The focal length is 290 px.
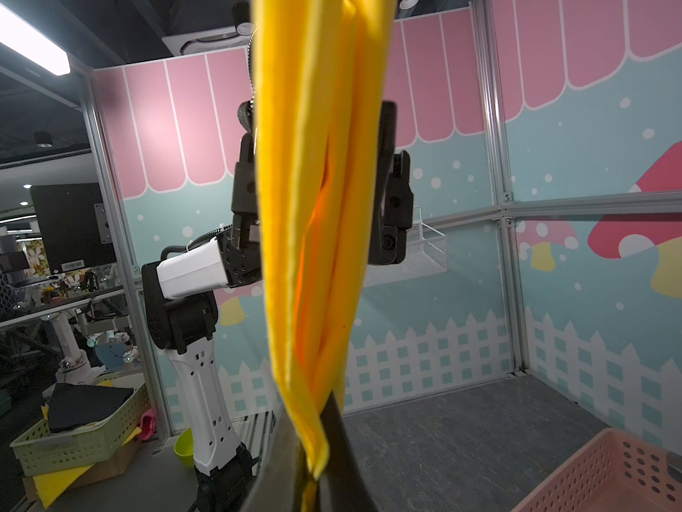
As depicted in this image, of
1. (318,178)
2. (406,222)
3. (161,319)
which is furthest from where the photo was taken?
(161,319)

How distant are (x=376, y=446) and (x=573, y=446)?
0.370 m

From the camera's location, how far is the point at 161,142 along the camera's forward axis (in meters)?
0.691

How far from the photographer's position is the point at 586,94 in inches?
23.43

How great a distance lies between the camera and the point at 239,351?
77.7cm

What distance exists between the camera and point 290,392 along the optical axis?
67mm

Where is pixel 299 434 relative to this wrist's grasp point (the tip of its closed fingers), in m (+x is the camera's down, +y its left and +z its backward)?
(-0.008, -0.001, 0.028)

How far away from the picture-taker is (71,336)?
3.339ft

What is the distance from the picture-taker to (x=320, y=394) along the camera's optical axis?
0.247 feet

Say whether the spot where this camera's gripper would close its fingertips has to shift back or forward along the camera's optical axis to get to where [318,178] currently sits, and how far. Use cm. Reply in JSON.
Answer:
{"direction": "back", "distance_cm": 2.9}

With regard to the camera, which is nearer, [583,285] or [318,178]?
[318,178]

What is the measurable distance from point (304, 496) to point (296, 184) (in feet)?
0.213

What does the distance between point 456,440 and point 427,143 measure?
0.672 m

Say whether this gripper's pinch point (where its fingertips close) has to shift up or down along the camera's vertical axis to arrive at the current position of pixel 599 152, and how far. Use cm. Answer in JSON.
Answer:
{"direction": "up", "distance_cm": 23.2}

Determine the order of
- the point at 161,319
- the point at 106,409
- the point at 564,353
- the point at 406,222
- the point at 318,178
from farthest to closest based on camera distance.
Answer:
the point at 564,353, the point at 106,409, the point at 161,319, the point at 406,222, the point at 318,178

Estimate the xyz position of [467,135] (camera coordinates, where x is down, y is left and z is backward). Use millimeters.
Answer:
(-314, -342, -820)

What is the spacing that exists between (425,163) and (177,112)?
673 millimetres

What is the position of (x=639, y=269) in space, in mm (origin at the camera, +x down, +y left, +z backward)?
(20, -531, -578)

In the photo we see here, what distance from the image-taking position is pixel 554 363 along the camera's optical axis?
2.626 feet

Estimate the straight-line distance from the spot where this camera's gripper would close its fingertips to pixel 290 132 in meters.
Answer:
0.080

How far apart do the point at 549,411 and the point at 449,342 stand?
0.249 m

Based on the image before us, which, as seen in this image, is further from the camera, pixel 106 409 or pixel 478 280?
pixel 478 280

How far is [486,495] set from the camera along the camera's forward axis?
20.91 inches

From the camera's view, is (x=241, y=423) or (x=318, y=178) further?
(x=241, y=423)

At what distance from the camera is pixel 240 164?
0.505 feet

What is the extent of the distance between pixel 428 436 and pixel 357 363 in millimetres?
240

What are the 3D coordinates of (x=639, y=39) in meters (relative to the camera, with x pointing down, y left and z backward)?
(-0.327, -0.477, -0.504)
